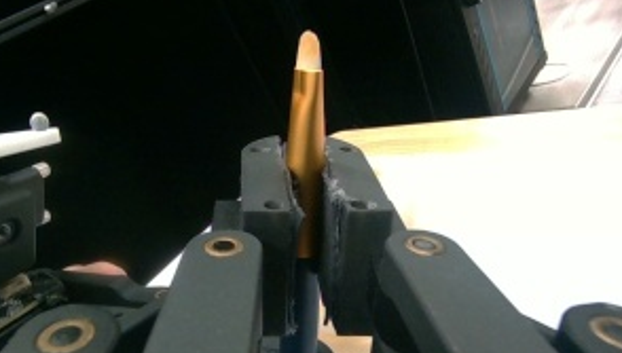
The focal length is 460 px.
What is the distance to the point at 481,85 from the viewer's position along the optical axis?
59.95 inches

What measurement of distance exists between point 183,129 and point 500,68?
3.718 feet

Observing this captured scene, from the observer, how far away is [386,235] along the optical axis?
0.09 meters

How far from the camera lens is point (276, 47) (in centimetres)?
144.2

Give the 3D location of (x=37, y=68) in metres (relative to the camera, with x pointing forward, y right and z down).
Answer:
(0.973, -0.607, -0.240)

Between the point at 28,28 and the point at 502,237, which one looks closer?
the point at 502,237

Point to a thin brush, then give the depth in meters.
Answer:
(305, 132), 0.102 meters

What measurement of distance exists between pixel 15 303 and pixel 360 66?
55.15 inches

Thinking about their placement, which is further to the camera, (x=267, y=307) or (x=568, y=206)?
(x=568, y=206)

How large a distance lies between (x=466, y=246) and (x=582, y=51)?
2.12 m

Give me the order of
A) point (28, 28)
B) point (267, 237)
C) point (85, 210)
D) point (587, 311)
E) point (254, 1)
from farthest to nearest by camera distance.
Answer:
point (254, 1), point (85, 210), point (28, 28), point (267, 237), point (587, 311)

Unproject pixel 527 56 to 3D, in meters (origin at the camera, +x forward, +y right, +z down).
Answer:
(1.903, 0.848, -0.473)

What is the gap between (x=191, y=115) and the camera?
1286 millimetres

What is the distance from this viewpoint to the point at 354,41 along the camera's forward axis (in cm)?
144.4

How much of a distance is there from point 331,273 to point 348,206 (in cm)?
1.5

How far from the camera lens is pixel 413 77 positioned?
1442 millimetres

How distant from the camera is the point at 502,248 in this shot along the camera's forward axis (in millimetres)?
319

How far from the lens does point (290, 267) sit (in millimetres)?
88
